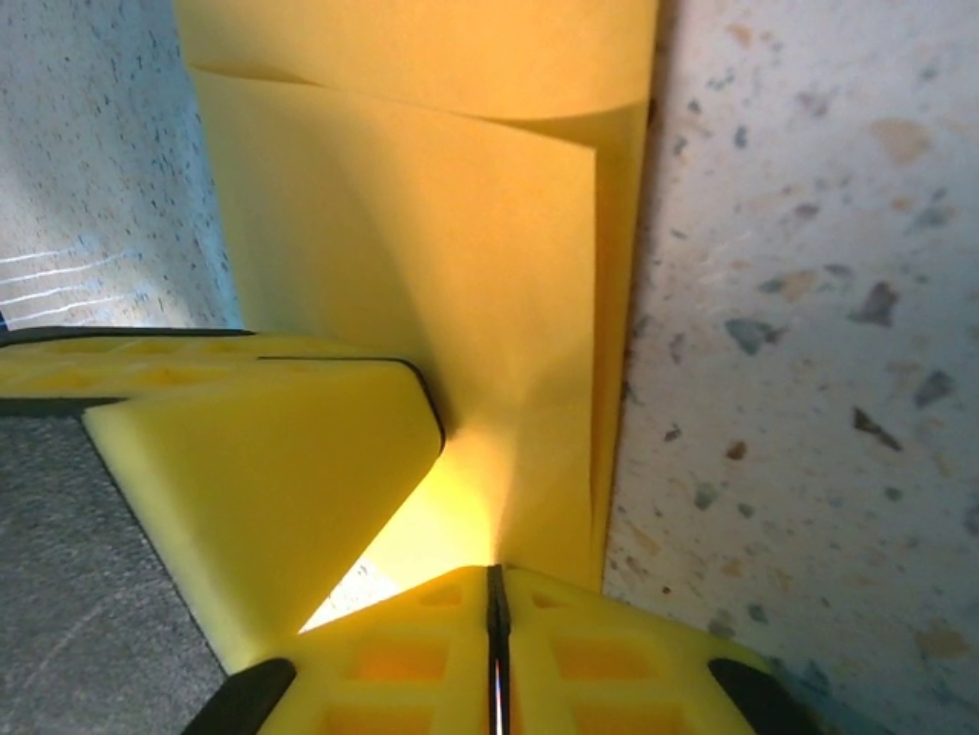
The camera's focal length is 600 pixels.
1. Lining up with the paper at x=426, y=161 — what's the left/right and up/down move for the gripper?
0.009 meters left and 0.064 meters up.
